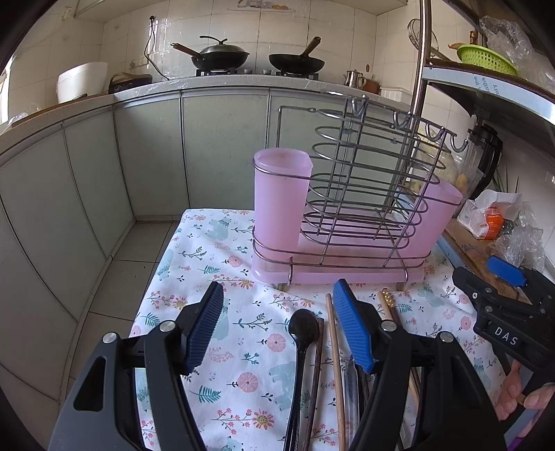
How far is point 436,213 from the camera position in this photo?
21.5 centimetres

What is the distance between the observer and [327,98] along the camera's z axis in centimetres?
81.5

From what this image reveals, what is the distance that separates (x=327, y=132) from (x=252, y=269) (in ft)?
2.835

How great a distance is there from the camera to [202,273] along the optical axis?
28.0 cm

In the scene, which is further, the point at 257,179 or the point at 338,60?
the point at 338,60

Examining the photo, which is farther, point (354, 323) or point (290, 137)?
point (290, 137)

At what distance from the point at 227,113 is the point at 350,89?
0.569m

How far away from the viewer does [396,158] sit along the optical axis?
1.019 metres

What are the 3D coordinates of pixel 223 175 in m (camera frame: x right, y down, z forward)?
(-0.267, -0.263, 0.993)

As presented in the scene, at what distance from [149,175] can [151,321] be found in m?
0.964

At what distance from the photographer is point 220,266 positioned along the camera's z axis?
29.5 centimetres

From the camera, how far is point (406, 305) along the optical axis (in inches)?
9.98

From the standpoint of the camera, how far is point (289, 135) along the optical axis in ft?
2.992

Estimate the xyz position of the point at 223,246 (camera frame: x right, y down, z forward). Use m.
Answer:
(-0.085, 0.028, 0.322)

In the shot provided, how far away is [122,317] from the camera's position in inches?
24.46

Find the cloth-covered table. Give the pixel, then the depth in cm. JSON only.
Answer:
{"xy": [194, 277], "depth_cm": 27.0}

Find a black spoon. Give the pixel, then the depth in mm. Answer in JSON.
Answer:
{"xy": [303, 329], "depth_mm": 218}

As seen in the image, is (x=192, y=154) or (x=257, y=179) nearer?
(x=257, y=179)

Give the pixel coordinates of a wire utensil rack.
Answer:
[364, 194]

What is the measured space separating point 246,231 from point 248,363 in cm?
22.0
